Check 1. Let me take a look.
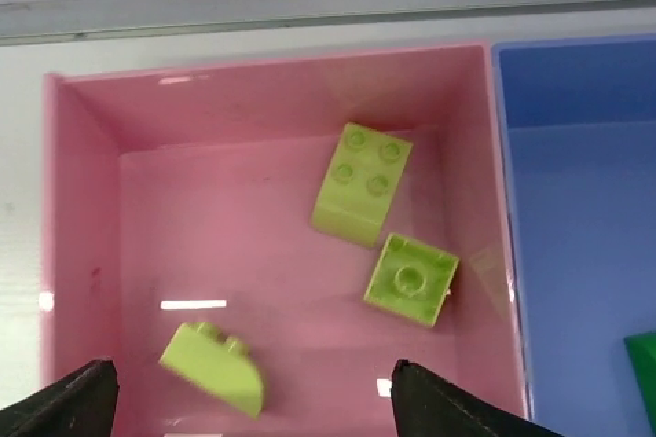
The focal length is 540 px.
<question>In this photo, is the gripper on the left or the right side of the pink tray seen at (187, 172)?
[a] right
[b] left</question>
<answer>[a] right</answer>
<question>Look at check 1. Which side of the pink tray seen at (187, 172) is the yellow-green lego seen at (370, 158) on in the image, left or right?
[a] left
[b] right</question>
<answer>[b] right</answer>
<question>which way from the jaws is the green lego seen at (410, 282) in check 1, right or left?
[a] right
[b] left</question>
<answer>[a] right</answer>
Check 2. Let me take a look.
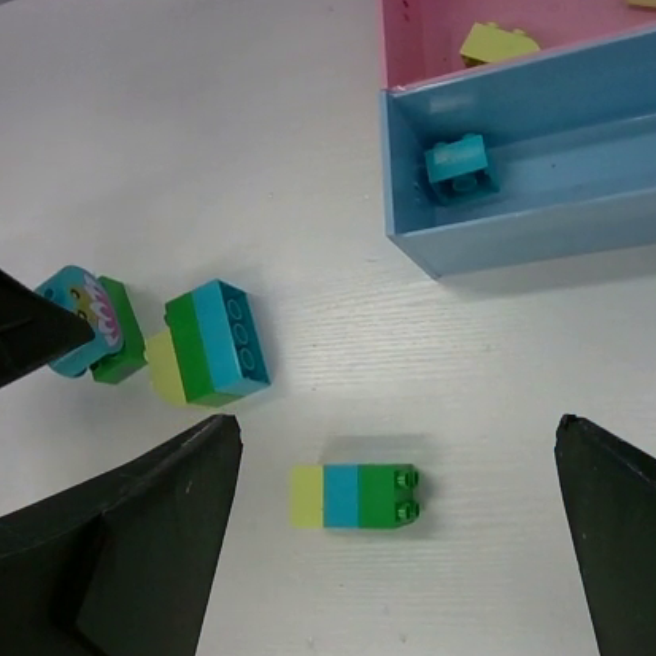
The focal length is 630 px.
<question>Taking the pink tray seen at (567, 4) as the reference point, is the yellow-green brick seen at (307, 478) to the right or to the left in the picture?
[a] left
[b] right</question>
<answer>[a] left</answer>
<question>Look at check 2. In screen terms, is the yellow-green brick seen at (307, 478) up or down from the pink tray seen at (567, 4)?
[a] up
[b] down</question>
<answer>[b] down</answer>
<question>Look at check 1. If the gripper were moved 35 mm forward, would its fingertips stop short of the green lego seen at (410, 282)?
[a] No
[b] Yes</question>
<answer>[b] Yes</answer>
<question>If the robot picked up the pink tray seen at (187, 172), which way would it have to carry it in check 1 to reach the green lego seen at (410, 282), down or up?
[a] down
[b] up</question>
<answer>[a] down</answer>
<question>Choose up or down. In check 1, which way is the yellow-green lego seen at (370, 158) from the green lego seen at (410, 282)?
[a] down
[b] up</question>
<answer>[b] up</answer>
